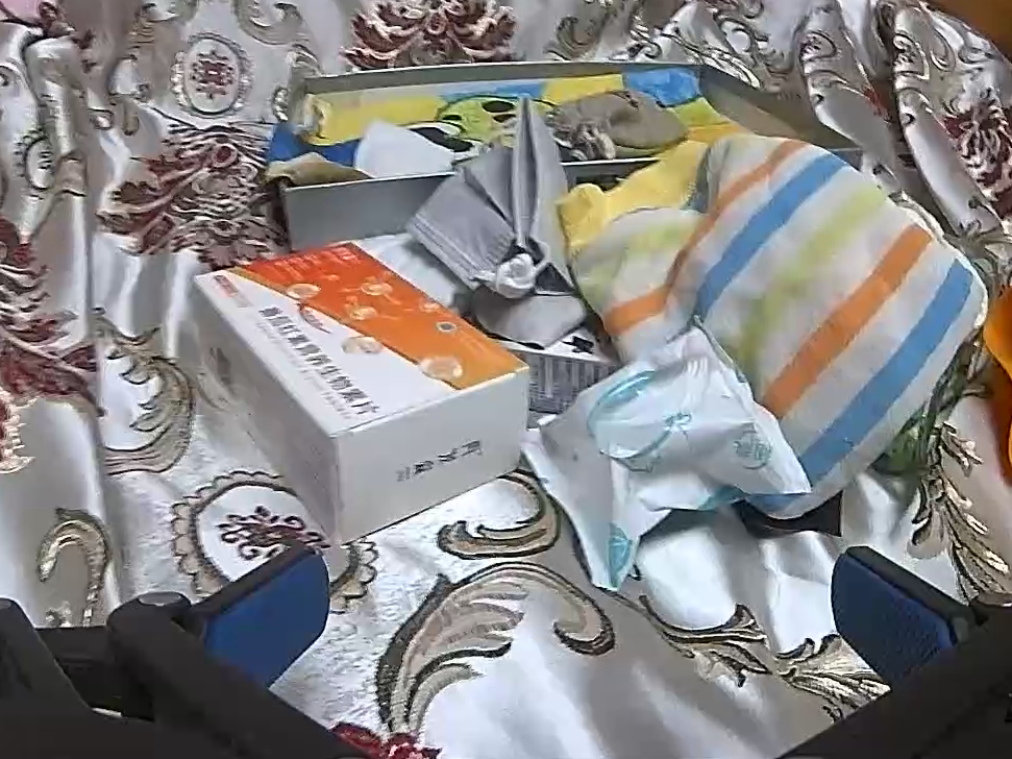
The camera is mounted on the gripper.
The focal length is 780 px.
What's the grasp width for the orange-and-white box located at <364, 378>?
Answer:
0.083 m
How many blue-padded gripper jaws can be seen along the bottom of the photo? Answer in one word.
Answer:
Two
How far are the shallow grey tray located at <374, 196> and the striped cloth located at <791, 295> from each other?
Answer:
0.224 m
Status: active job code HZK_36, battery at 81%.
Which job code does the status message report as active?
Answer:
HZK_36
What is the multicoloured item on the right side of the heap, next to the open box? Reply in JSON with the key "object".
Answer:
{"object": "striped cloth"}
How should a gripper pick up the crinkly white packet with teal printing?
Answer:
Pinch it gently
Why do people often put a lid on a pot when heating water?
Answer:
A lid traps heat and steam, so the water boils sooner.
